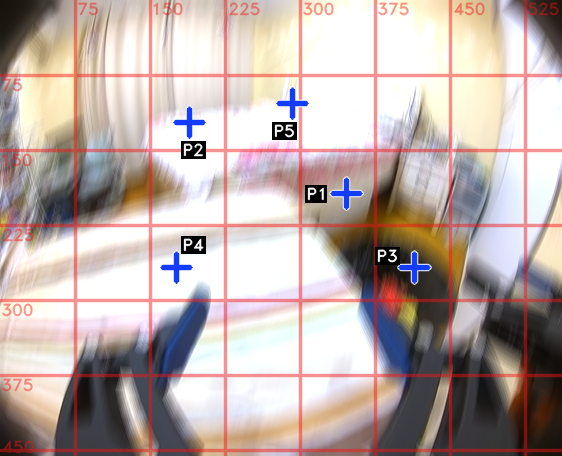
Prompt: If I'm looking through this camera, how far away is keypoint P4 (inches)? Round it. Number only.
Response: 10

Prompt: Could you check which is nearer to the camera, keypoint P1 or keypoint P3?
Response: keypoint P3

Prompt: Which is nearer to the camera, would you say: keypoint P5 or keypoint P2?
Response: keypoint P2

